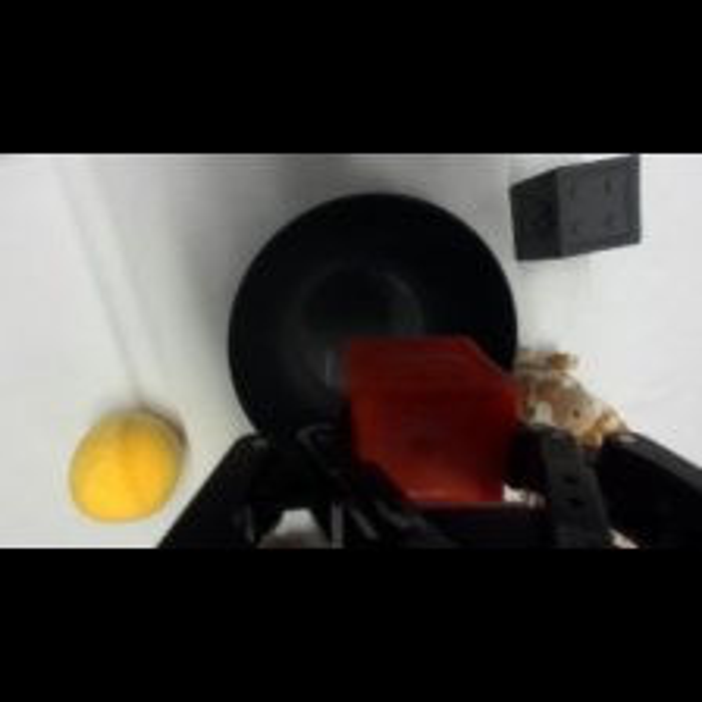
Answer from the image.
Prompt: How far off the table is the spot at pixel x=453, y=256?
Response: about 3.9 centimetres

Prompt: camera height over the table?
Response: about 28.4 centimetres

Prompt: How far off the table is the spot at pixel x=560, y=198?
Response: about 5.3 centimetres

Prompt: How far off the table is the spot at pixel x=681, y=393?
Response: about 0.0 centimetres

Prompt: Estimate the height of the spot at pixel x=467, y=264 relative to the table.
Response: about 4.5 centimetres

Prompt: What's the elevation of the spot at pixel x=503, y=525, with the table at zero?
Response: about 21.4 centimetres

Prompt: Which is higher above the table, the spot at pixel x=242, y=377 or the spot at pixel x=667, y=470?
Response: the spot at pixel x=667, y=470

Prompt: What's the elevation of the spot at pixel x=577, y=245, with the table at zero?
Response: about 5.2 centimetres

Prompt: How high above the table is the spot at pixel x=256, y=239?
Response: about 0.0 centimetres

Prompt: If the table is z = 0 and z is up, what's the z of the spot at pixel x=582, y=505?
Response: about 21.7 centimetres

